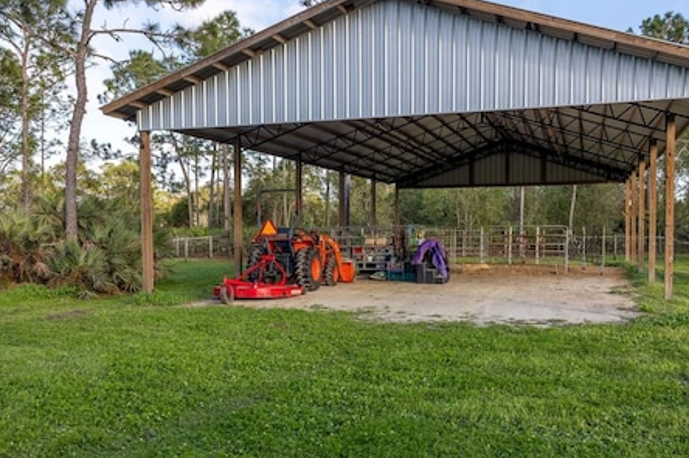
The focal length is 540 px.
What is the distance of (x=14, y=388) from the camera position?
4.88 metres

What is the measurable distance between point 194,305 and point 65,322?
2206 millimetres

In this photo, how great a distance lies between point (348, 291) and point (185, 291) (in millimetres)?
3518

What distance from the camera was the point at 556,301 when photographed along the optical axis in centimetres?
986

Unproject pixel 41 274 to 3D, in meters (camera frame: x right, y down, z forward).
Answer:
(-6.42, 0.96, 11.88)

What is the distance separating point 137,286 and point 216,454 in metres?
8.98

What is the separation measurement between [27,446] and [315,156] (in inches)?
524

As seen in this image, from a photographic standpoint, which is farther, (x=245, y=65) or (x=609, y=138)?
(x=609, y=138)

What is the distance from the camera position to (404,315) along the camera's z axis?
28.1ft

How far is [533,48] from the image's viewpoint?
8.46 metres

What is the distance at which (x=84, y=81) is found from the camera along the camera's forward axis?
12.7 m

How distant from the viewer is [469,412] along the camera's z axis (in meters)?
4.02

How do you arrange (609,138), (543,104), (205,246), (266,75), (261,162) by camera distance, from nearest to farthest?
(543,104) → (266,75) → (609,138) → (205,246) → (261,162)

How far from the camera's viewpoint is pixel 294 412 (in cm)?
414

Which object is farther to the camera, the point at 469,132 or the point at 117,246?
the point at 469,132

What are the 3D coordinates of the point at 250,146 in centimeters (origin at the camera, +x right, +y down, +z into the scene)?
(-235, -209, 1381)

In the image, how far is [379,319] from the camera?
8265 millimetres

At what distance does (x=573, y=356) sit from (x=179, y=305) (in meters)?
7.02

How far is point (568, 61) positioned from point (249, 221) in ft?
102

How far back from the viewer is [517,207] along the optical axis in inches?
1501

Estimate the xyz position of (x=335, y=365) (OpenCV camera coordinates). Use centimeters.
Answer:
(-8, 139, 550)

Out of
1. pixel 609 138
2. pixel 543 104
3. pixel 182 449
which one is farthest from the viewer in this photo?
pixel 609 138

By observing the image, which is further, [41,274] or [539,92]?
[41,274]
